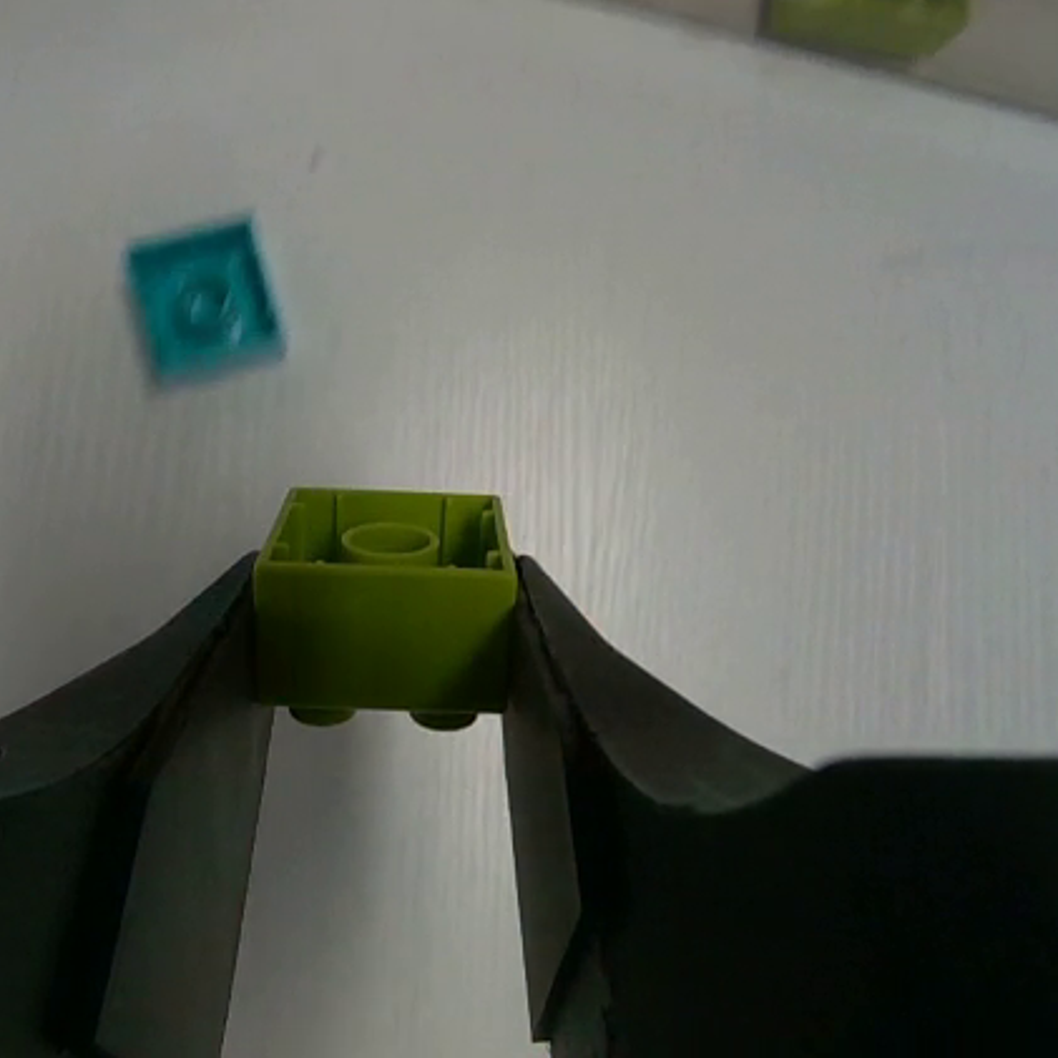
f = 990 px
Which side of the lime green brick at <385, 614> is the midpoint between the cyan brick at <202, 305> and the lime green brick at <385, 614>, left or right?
left
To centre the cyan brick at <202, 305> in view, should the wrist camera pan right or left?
left
